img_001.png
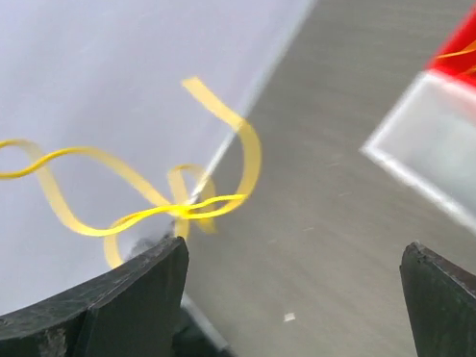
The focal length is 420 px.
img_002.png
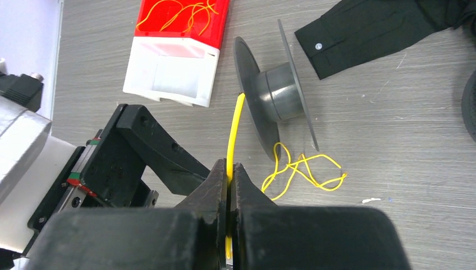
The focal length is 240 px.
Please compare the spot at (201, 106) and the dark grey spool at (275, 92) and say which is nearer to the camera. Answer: The dark grey spool at (275, 92).
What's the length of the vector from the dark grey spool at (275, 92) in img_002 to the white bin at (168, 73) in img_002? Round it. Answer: 33 centimetres.
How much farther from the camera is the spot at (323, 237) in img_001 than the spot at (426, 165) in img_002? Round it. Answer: 19 centimetres.
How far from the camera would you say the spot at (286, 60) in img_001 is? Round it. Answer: 78 centimetres.
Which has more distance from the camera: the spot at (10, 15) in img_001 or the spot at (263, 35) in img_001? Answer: The spot at (263, 35) in img_001.
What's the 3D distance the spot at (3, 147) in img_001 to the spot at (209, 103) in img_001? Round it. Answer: 36 centimetres.
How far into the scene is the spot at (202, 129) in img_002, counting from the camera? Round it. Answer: 53 centimetres.
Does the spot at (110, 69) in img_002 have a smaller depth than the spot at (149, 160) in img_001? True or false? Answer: True.
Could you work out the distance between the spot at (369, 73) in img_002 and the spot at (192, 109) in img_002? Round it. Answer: 35 centimetres.
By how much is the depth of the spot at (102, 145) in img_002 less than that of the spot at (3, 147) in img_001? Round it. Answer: 56 centimetres.
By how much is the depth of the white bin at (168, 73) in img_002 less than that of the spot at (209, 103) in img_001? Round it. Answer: 29 centimetres.
